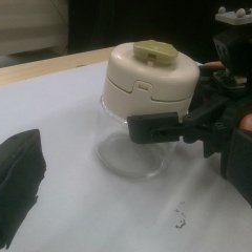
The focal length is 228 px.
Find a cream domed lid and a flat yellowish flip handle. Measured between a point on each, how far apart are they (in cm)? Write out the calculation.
Cream domed lid: at (150, 79), depth ≈ 16.7 cm
Flat yellowish flip handle: at (153, 49), depth ≈ 16.4 cm
Gap across the image ≈ 2.1 cm
Depth gap = 16.7 - 16.4 = 0.3 cm
Straight-line distance = √(gap across the image² + depth gap²) = √(2.1² + 0.3²) = 2.1 cm
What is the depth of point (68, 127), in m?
0.28
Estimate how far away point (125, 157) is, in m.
0.22
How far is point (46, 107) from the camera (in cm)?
31.0
